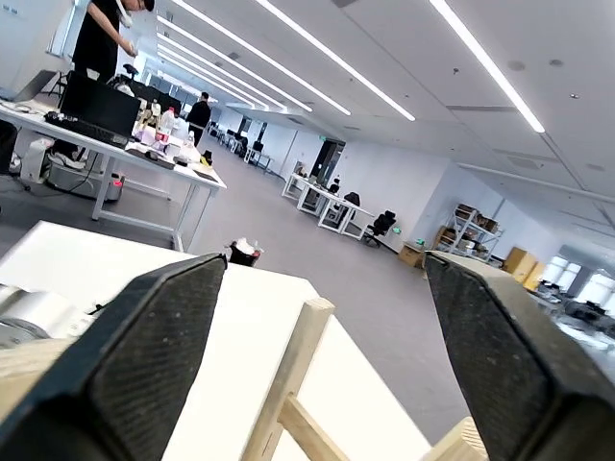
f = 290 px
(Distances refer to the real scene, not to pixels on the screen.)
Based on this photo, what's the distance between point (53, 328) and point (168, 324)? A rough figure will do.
About 14 in

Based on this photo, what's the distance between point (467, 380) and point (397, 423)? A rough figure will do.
About 22 in

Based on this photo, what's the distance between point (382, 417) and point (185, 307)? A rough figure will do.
About 23 in

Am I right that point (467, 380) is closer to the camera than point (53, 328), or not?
Yes

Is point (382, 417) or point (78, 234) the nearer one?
Point (382, 417)

